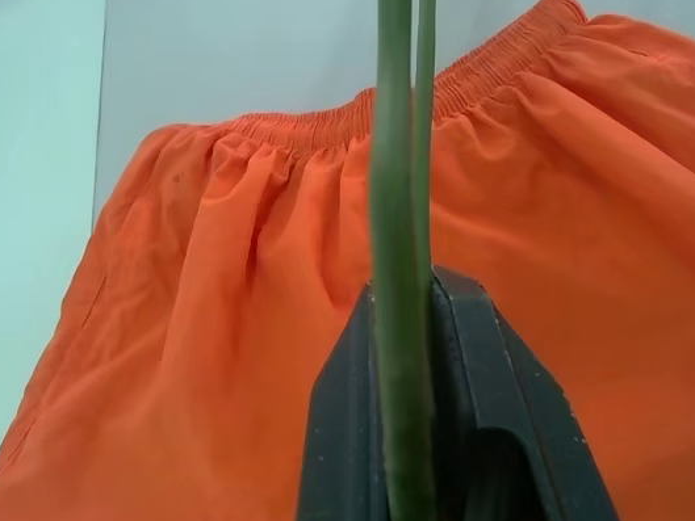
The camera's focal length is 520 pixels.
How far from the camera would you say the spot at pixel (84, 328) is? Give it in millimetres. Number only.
281

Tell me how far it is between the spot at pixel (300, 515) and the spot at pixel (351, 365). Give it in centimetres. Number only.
2.1

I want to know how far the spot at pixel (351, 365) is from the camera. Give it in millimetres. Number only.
71

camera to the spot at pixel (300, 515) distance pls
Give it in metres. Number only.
0.057

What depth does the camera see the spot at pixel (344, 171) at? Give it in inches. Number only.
10.4

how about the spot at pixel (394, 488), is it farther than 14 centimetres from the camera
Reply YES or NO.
NO

